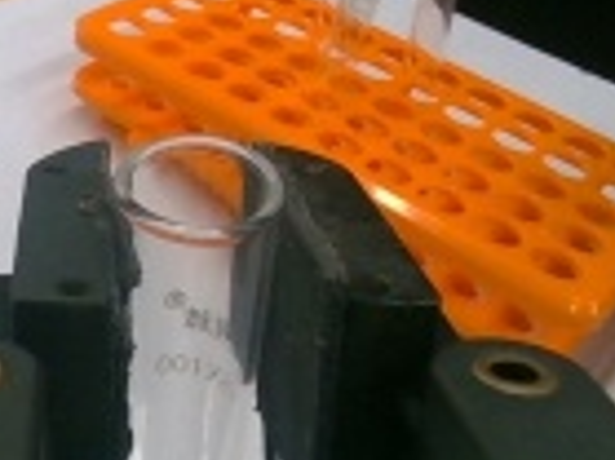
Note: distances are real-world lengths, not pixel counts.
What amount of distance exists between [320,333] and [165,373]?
0.018 meters

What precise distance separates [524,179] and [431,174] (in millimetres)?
40

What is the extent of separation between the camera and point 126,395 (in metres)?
0.086

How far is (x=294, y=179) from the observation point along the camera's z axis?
0.101 meters

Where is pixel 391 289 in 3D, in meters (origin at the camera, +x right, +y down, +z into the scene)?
(0.006, 0.005, 0.085)

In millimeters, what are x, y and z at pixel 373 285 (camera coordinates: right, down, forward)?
(5, 5, 85)

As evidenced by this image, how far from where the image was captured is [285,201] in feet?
0.316

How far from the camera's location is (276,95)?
0.406 meters

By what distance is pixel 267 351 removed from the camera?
0.319 feet

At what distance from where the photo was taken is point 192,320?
92 millimetres

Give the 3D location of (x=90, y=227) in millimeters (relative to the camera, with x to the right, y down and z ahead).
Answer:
(-21, 0, 89)

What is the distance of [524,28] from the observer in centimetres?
125.7

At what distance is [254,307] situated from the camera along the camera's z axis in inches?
3.78

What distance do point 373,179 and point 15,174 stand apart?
0.491 ft

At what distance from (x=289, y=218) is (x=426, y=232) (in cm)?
27.2

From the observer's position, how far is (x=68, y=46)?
1.618ft

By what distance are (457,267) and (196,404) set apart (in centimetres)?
27.3
